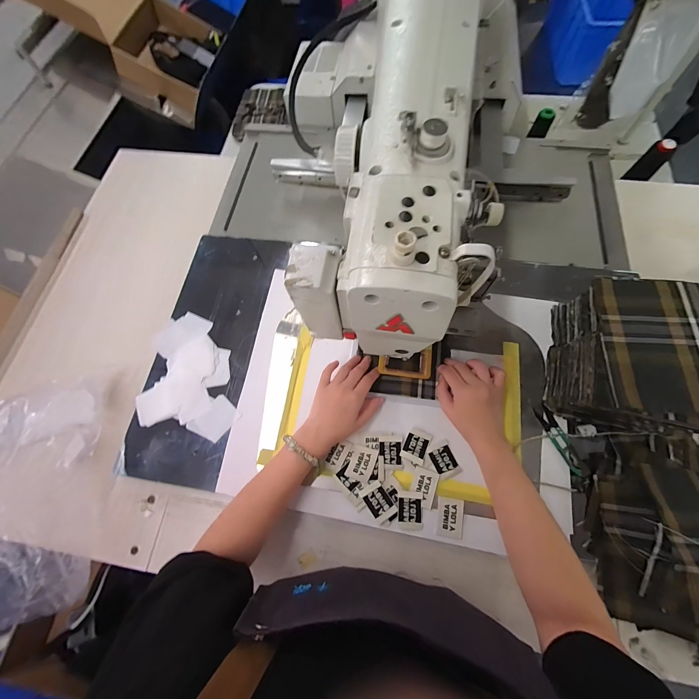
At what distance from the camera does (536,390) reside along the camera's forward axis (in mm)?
454

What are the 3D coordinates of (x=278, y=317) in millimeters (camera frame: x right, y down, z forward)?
(-127, -58, 526)

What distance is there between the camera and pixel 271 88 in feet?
3.001

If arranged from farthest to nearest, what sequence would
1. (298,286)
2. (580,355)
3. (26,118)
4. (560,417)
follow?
(26,118) > (560,417) > (580,355) > (298,286)

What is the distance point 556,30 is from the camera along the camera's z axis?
4.122ft

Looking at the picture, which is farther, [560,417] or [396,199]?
[560,417]

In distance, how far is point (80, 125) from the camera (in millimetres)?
1024

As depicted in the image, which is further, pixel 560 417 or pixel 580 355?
pixel 560 417

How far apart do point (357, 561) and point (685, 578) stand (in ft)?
1.257

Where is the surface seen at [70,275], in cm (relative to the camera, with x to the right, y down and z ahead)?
(-58.5, -15.5, 61.6)

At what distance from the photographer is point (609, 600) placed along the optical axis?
15.03 inches

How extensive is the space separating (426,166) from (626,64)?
771 millimetres

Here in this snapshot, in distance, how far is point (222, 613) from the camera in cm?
31.4

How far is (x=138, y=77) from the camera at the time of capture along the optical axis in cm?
100.4

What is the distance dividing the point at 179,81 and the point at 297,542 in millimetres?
1384

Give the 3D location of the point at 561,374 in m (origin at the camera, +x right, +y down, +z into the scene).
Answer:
(0.307, 0.037, 0.426)

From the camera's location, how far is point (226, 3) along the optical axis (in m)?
1.218

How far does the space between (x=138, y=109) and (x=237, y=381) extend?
3.924 feet

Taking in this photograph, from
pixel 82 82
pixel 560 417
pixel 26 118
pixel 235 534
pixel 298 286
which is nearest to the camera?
pixel 298 286

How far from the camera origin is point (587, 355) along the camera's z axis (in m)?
0.374

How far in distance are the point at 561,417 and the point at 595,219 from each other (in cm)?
41.2

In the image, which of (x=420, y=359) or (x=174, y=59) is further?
(x=174, y=59)

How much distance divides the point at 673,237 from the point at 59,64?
1.738m
